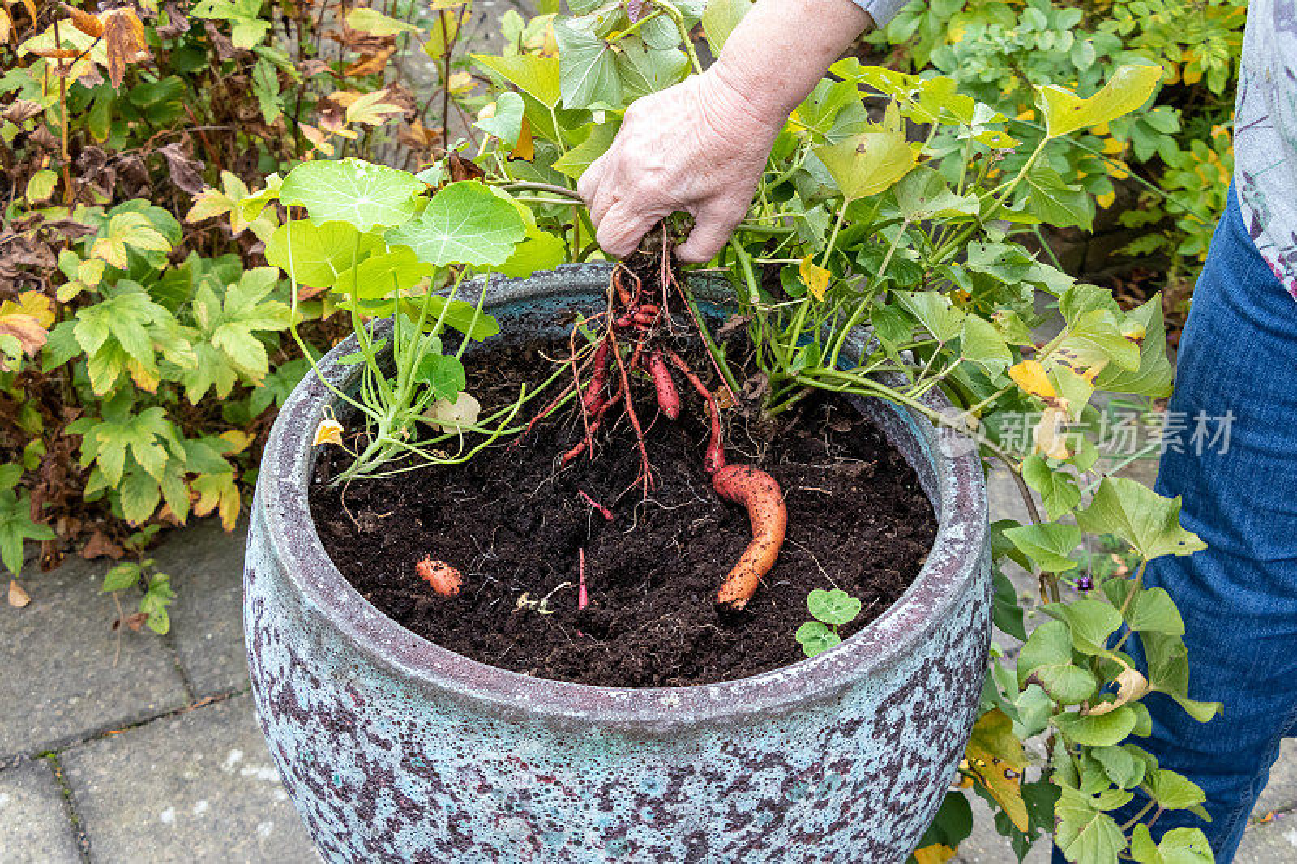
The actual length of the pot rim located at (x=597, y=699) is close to forty-three centimetres.
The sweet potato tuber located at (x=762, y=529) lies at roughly one hundred twenty-six centimetres from the camera.
